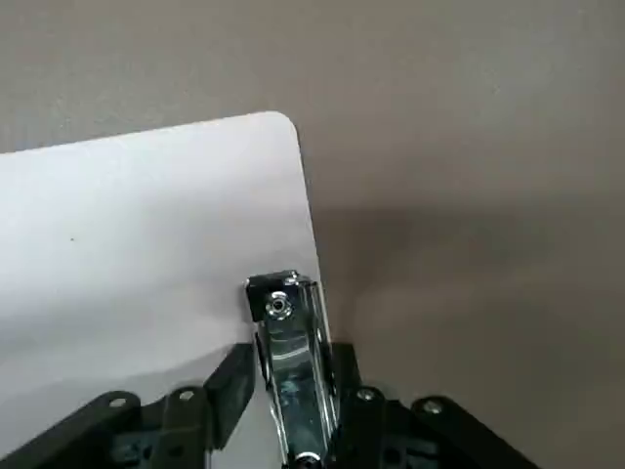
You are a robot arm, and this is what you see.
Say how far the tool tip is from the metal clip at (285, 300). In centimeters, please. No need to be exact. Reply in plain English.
Measured at the fingertips, my distance to the metal clip at (285, 300) is 3 cm.
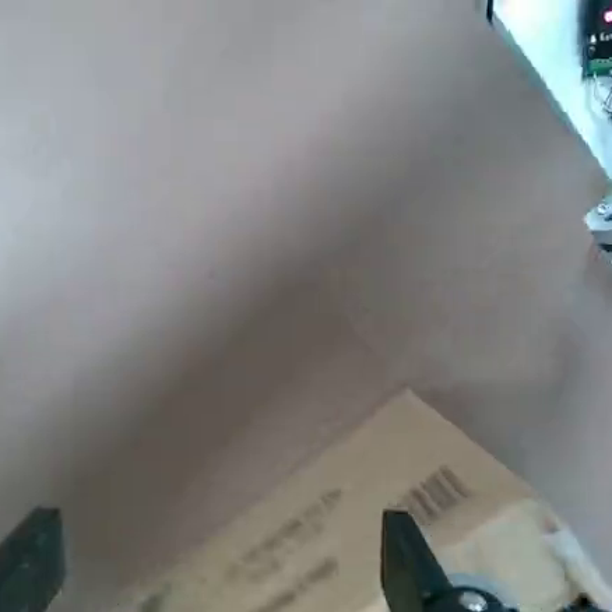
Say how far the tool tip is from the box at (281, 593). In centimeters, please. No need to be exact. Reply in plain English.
Measured at the fingertips, my distance to the box at (281, 593) is 28 cm.
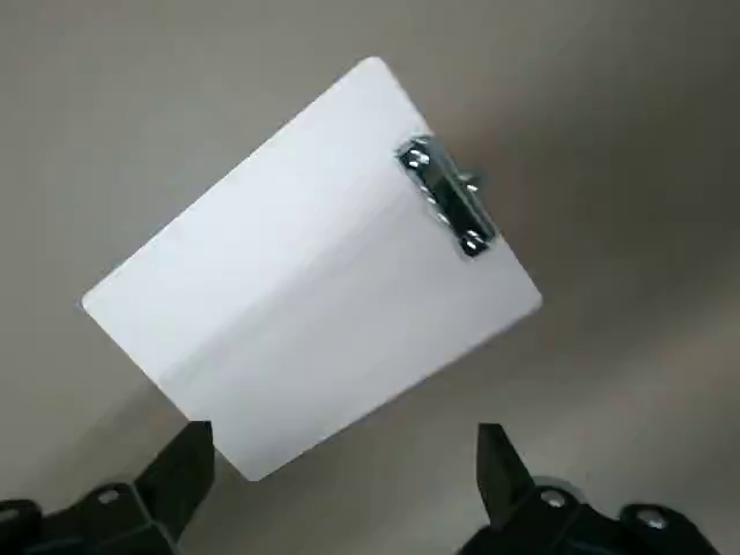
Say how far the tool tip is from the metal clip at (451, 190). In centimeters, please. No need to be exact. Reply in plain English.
Measured at the fingertips, my distance to the metal clip at (451, 190) is 22 cm.
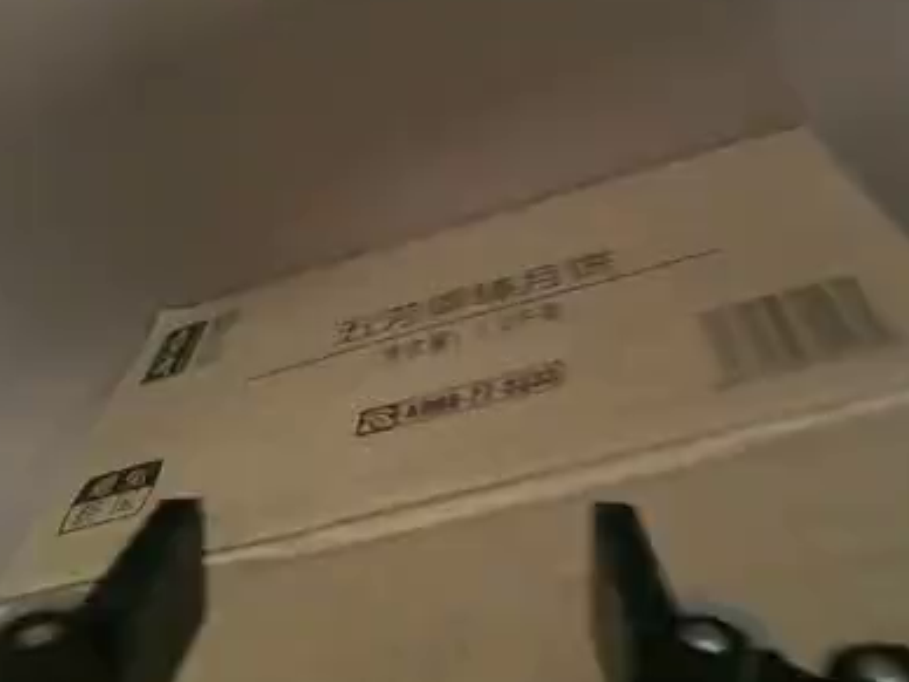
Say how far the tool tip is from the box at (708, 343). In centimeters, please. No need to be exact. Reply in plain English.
Measured at the fingertips, my distance to the box at (708, 343) is 17 cm.
